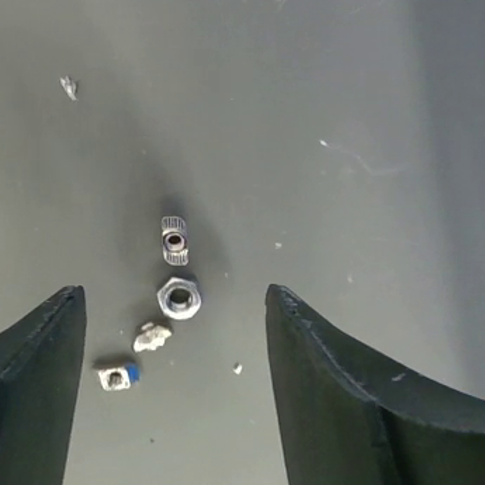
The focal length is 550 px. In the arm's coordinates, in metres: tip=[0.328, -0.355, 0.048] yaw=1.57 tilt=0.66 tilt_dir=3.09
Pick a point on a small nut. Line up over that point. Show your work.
Small nut: pixel (180, 294)
Where the gripper would land: (171, 271)
Error right in the image ≈ 0.003 m
Error up in the image ≈ -0.009 m
Image right, in the arm's axes = (cos(yaw), sin(yaw)) = (cos(1.57), sin(1.57)) = (0.001, 1.000)
Image up, in the arm's axes = (-sin(yaw), cos(yaw)) = (-1.000, 0.001)
Move = error right × image right + error up × image up = 0.003 × (0.001, 1.000) + (-0.009) × (-1.000, 0.001) = (0.009, 0.003) m
Goal = tip + move = (0.328, -0.355) + (0.009, 0.003) = (0.337, -0.352) m
Distance to move = √(0.009² + 0.003²) = 0.009 m
Lined up to begin with (within 0.02 m)? 0.009 < 0.02, so yes
